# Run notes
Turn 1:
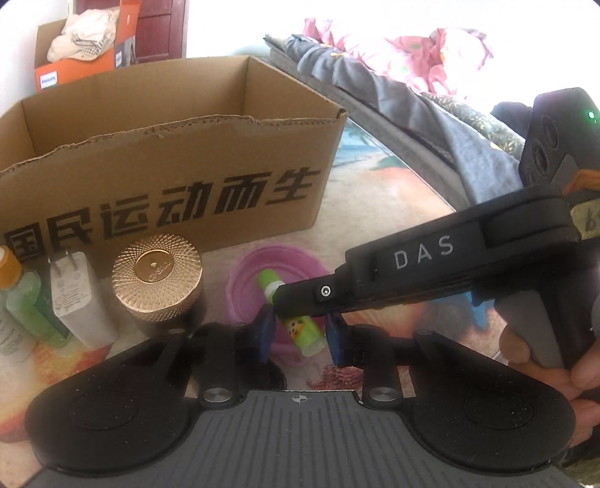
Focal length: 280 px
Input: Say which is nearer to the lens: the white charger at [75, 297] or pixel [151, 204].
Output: The white charger at [75, 297]
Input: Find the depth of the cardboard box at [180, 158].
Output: 5.5 inches
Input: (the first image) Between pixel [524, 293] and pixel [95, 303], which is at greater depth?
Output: Pixel [95, 303]
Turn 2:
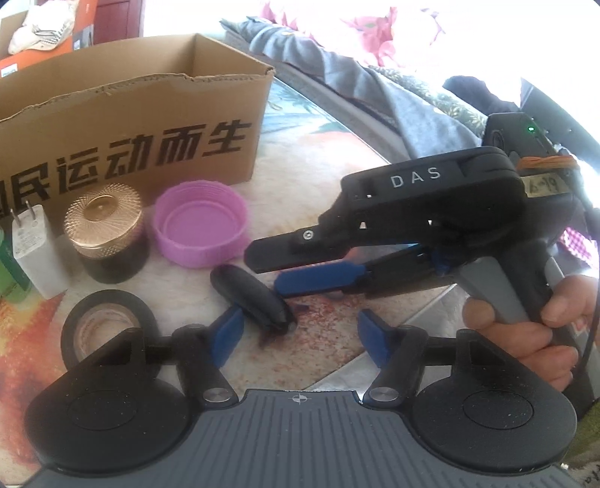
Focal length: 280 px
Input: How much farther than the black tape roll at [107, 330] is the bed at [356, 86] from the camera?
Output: 13.2 inches
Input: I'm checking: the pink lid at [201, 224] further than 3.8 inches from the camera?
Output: Yes
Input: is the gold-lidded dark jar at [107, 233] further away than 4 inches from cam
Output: Yes
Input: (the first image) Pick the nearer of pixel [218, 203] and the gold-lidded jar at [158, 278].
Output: The gold-lidded jar at [158, 278]
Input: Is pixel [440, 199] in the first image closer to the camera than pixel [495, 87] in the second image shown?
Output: Yes
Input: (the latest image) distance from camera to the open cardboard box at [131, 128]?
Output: 5.8 inches
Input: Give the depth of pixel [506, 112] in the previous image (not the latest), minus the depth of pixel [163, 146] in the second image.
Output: 15.8 inches
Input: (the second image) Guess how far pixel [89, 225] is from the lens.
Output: 5.2 inches
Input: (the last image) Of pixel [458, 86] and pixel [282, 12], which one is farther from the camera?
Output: Pixel [282, 12]
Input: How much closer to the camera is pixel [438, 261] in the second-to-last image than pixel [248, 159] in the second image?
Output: 6.2 inches
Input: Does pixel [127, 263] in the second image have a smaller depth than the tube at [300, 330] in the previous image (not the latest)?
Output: No
